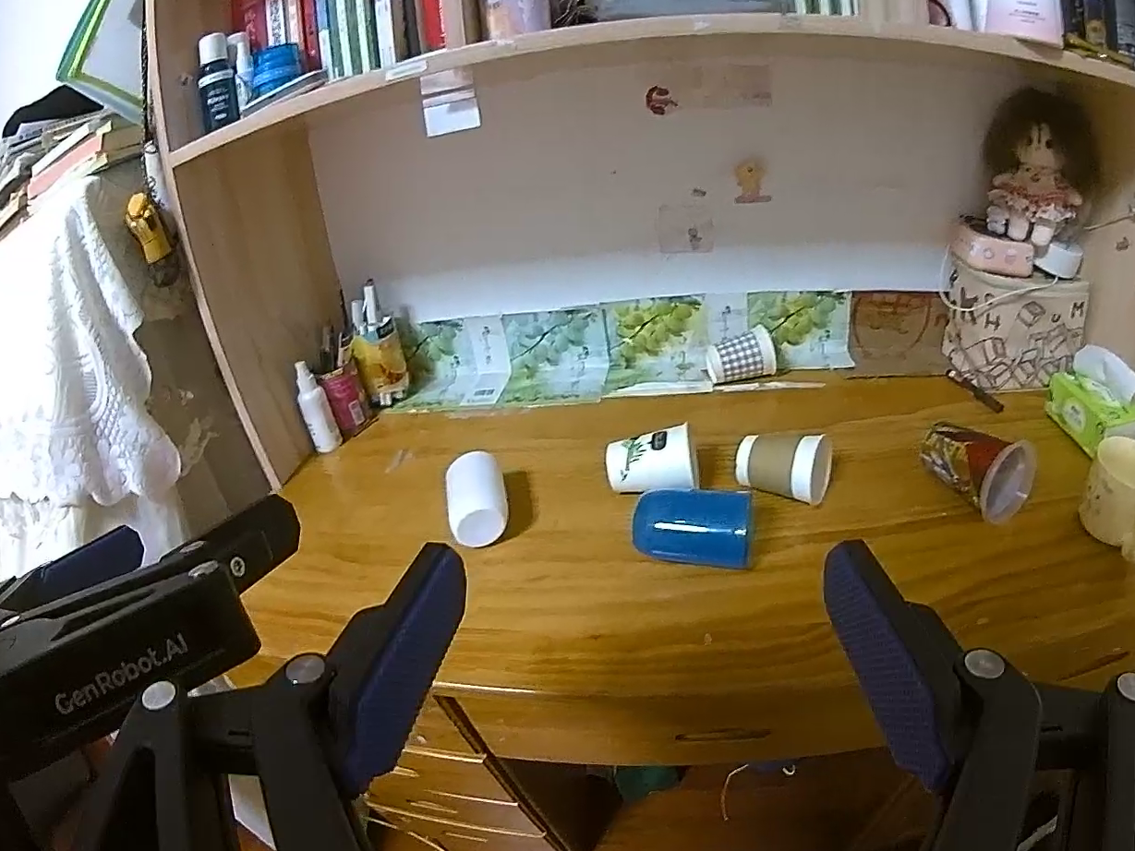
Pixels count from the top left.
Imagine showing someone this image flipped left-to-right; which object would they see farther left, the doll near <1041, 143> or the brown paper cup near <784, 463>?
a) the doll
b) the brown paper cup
a
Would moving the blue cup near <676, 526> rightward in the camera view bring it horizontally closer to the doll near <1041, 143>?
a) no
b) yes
b
